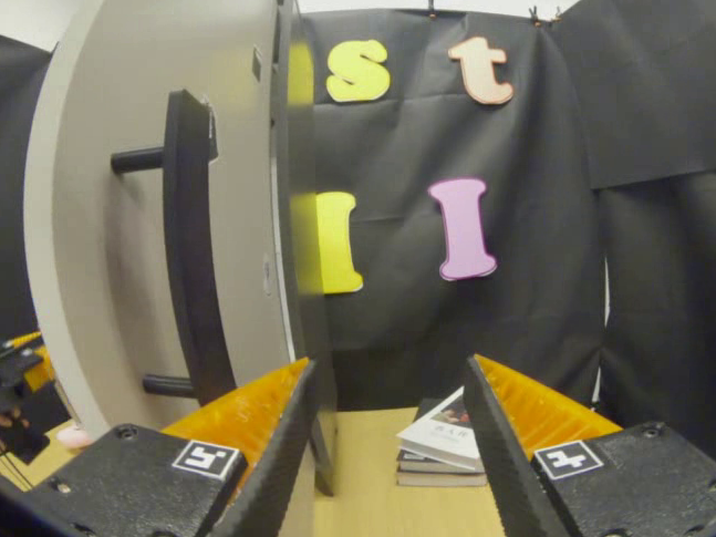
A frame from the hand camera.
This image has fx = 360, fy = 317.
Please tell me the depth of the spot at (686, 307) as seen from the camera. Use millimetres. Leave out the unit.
569
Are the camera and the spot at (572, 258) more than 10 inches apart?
yes
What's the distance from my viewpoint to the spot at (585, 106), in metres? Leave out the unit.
0.733
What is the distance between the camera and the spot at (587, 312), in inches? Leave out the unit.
33.7
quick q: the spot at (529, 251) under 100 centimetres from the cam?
yes
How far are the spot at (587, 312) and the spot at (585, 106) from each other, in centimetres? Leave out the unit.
66.7
